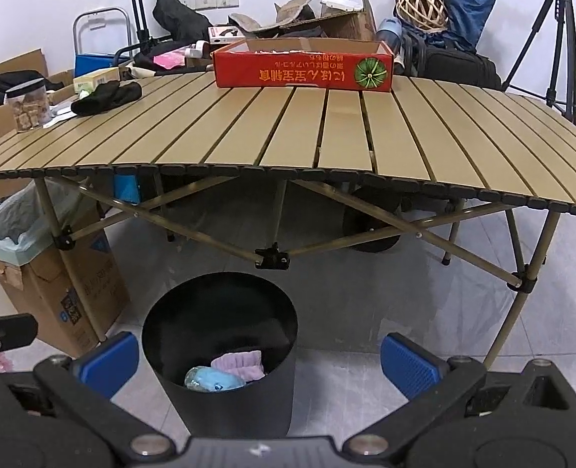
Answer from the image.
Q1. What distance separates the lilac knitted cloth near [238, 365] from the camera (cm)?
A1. About 62.8 cm.

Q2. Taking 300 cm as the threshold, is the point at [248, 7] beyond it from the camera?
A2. no

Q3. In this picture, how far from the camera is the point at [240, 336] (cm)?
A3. Around 65.5 cm.

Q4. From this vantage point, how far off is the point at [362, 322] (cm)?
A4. I'd say 83.4 cm.

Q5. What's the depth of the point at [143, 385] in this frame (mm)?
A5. 690 mm, roughly.

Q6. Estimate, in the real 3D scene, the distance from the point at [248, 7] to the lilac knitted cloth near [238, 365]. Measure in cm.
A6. About 124.9 cm.

